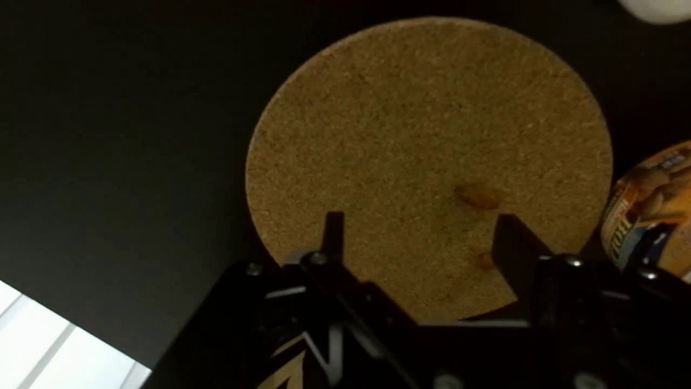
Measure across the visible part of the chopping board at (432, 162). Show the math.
Actual span ≈ 17.0 cm
Edges: (273, 96), (593, 229)
Span in pixels = √((593 − 273)² + (229 − 96)²) = 347 px
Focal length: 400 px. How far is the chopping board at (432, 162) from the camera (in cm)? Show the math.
Depth = focal length × actual span ÷ span in pixels = 400 × 17.0 ÷ 347 = 19.6 cm
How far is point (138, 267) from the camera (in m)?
0.256
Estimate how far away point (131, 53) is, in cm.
17.5
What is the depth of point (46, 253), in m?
0.256
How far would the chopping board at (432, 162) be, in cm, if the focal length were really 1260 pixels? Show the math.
Depth = focal length × actual span ÷ span in pixels = 1260 × 17.0 ÷ 347 = 61.7 cm
